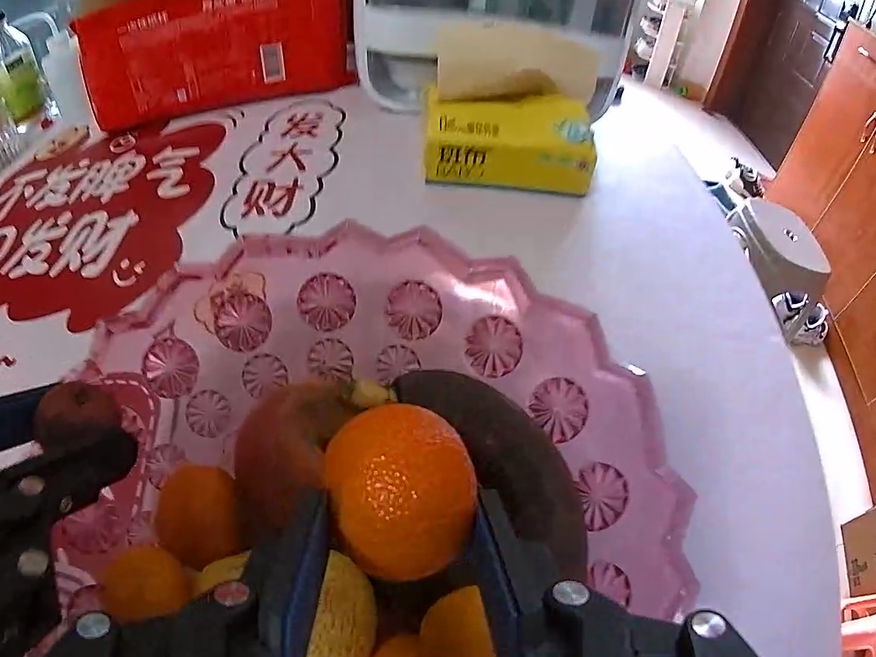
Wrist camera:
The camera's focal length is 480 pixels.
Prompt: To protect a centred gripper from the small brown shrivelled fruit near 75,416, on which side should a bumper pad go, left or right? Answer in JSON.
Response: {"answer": "left"}

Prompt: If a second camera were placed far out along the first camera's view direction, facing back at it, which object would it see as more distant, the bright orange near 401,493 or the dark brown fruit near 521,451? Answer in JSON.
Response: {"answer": "the bright orange"}

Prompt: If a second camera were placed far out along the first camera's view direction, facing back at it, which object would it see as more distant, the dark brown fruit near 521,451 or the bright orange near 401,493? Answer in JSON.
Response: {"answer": "the bright orange"}

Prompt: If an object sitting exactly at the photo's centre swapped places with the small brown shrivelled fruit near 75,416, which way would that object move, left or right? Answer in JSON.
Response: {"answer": "left"}

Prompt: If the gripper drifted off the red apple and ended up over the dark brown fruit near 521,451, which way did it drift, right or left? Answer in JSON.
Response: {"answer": "right"}

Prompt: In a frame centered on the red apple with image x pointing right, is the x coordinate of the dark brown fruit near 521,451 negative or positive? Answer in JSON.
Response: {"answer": "positive"}

